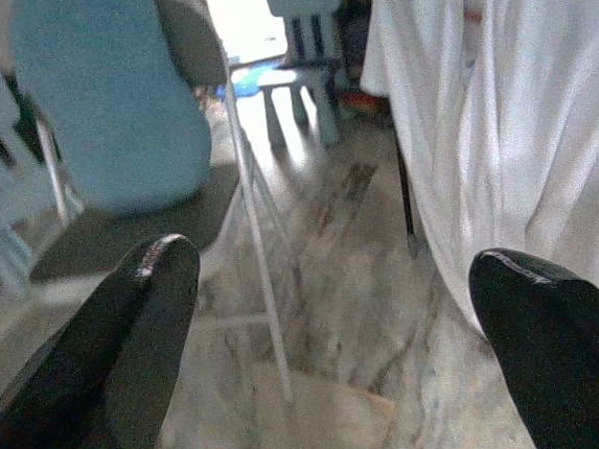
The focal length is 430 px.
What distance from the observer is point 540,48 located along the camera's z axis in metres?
0.415

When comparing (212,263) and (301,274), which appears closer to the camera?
(212,263)

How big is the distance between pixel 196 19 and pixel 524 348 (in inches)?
32.56

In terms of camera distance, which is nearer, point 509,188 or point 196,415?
point 509,188

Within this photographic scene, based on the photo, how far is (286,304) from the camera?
3.633ft

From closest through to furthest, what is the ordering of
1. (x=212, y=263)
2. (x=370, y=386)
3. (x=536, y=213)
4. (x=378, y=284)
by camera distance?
(x=536, y=213), (x=212, y=263), (x=370, y=386), (x=378, y=284)

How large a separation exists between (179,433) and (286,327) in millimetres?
328

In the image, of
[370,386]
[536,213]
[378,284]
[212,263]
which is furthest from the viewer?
[378,284]

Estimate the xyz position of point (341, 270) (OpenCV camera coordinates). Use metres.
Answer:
(0.114, 0.127, 1.158)

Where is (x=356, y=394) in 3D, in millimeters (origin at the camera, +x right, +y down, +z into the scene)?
(118, 348, 863)

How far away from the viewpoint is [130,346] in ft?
0.213

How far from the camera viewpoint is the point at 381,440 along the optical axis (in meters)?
0.786

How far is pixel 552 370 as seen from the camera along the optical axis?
2.78 inches

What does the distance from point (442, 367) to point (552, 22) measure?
67.4cm

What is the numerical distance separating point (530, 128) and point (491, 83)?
0.213ft

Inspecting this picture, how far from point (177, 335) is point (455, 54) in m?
0.524

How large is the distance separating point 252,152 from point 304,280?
0.417 m

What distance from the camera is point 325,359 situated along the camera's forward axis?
0.945 meters

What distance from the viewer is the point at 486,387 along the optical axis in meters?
0.808

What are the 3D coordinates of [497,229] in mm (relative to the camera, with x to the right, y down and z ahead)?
(248, 6, 529)

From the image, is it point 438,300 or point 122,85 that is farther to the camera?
point 438,300

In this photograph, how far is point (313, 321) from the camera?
3.417 feet

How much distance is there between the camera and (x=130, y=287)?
0.072 metres
